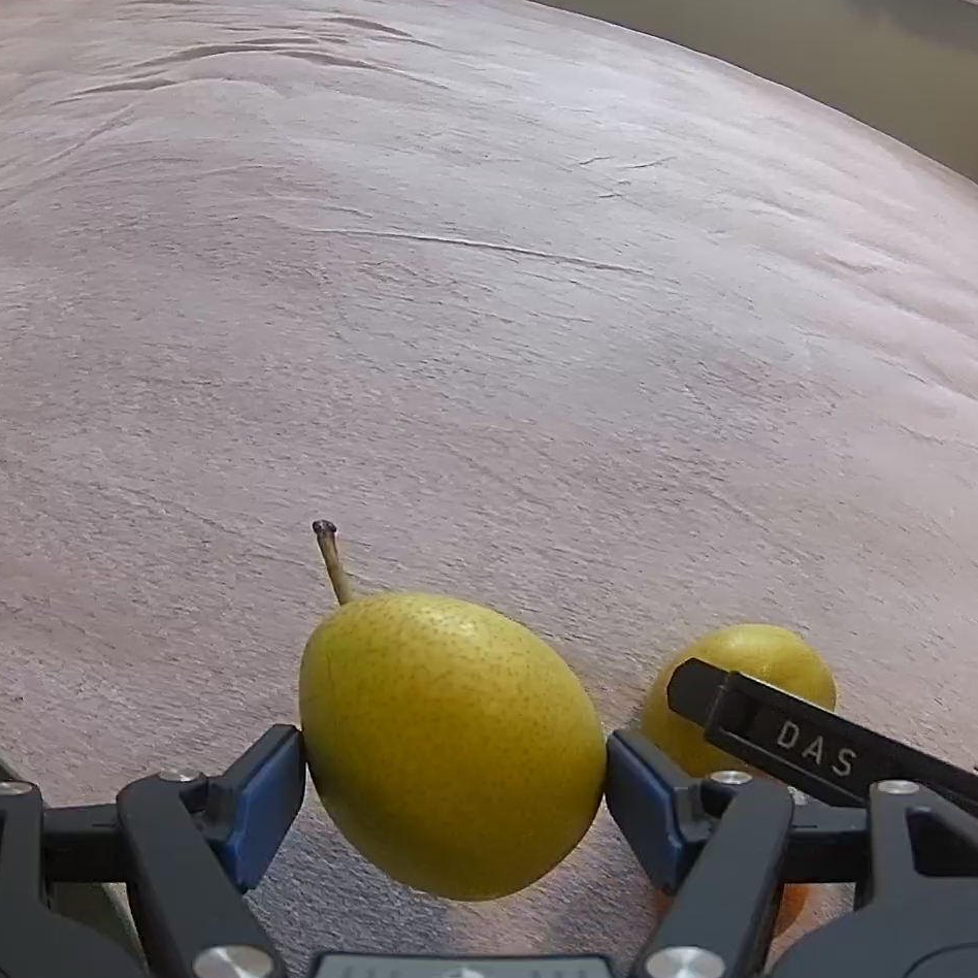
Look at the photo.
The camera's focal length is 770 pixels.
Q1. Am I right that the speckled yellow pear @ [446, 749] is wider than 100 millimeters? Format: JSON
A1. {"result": false}

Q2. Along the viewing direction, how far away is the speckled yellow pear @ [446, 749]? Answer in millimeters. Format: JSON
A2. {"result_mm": 127}

